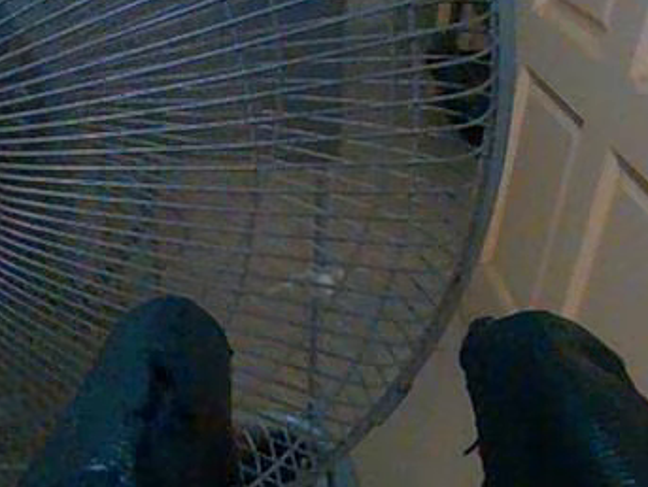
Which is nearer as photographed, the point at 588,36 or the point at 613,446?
the point at 613,446

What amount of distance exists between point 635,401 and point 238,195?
0.17m

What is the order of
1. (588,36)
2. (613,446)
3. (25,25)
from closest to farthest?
(613,446)
(25,25)
(588,36)

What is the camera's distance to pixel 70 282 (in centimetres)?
24.9

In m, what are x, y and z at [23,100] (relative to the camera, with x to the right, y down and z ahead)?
(-0.086, -0.041, 0.216)

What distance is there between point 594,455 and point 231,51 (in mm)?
168

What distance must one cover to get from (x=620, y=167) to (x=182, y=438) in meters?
0.85

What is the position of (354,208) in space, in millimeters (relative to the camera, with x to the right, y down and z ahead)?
(9, -11, 242)

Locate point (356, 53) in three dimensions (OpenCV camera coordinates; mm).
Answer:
(9, -52, 214)

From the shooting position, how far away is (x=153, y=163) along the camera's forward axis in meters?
0.23

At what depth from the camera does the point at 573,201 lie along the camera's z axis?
3.122ft

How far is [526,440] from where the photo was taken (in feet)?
0.26

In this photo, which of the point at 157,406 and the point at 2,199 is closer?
the point at 157,406

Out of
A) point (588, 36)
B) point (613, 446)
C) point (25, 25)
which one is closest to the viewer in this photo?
point (613, 446)

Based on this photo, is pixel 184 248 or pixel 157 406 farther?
pixel 184 248

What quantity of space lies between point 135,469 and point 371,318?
0.20m

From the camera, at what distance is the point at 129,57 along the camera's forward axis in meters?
0.21

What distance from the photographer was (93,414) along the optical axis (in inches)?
2.63

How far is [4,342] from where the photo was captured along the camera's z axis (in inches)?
10.23

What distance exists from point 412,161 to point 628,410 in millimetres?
162

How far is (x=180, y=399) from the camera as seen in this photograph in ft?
0.24

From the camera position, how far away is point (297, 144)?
22.9 centimetres

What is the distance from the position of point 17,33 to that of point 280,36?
72 millimetres
